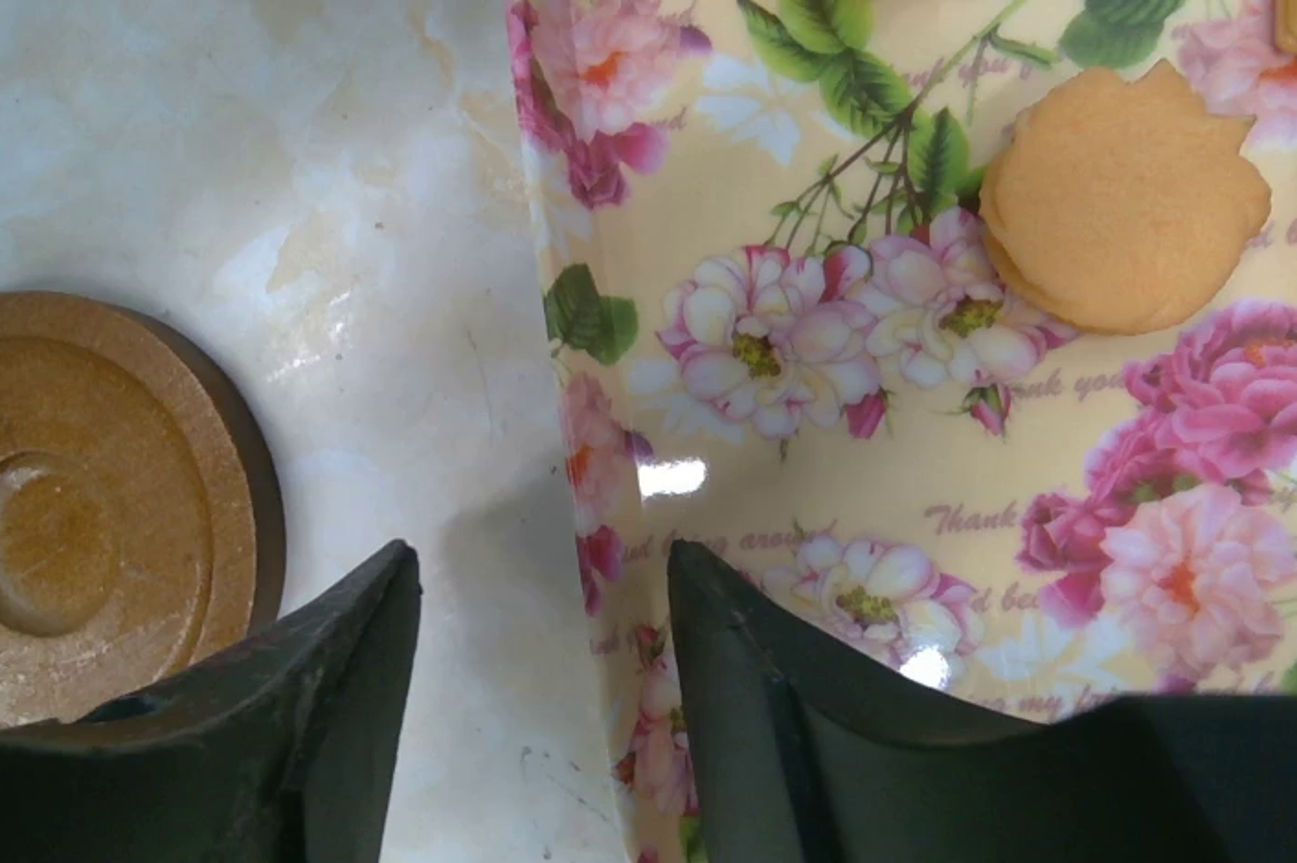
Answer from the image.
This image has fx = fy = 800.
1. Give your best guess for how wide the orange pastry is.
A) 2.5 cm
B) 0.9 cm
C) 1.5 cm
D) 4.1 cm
D) 4.1 cm
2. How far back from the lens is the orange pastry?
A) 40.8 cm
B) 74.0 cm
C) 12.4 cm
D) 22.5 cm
C) 12.4 cm
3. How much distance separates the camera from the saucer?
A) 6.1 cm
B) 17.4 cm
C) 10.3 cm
B) 17.4 cm
